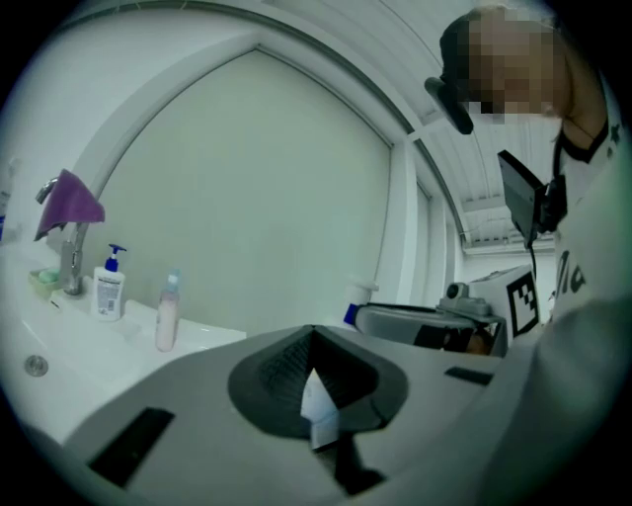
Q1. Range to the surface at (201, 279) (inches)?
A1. 18.6 in

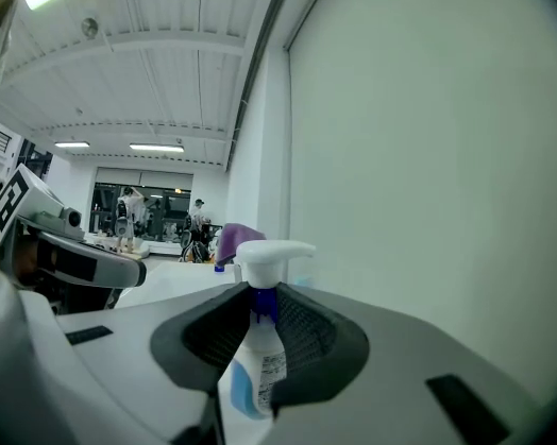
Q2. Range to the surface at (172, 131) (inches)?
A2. 93.6 in

